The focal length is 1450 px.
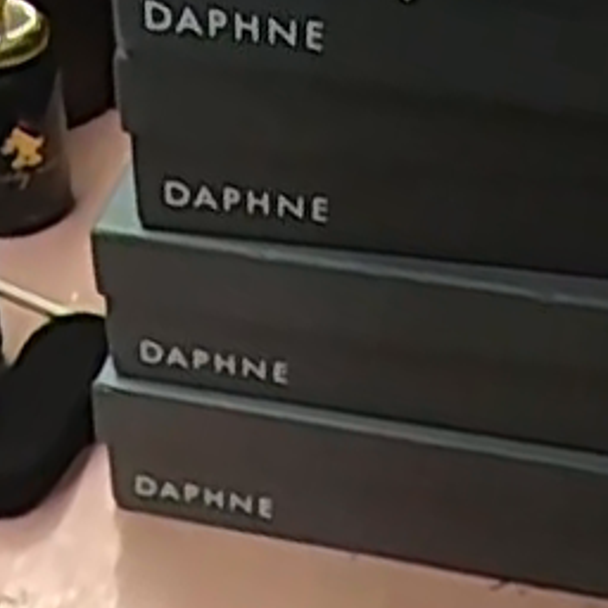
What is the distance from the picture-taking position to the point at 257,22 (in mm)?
559

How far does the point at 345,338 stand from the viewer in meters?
0.667

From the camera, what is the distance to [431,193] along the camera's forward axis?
1.998 ft

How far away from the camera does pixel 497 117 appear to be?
569mm

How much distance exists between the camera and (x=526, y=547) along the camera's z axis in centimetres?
72.8

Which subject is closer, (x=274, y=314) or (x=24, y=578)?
(x=274, y=314)

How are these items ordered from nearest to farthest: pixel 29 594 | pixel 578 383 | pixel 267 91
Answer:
pixel 267 91, pixel 578 383, pixel 29 594

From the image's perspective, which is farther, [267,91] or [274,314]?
[274,314]

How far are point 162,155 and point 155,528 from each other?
0.781 ft

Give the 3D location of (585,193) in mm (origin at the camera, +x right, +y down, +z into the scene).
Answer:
(116, -45, 591)

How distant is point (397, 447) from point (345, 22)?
237 mm

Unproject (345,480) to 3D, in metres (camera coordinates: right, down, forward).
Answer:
(0.021, 0.087, 0.731)

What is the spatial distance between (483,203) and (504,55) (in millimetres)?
82

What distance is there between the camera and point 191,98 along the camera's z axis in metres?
0.597

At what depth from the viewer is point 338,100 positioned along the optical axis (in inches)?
22.84

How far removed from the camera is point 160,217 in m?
0.648

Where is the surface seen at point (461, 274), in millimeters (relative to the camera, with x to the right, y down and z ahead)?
(69, -13, 632)

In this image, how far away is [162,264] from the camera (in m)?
0.666

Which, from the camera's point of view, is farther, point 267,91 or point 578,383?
point 578,383

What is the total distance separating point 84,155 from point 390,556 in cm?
34.4

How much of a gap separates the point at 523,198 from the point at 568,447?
5.42 inches

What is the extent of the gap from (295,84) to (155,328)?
6.56 inches

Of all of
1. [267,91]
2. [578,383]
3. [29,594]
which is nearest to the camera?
[267,91]
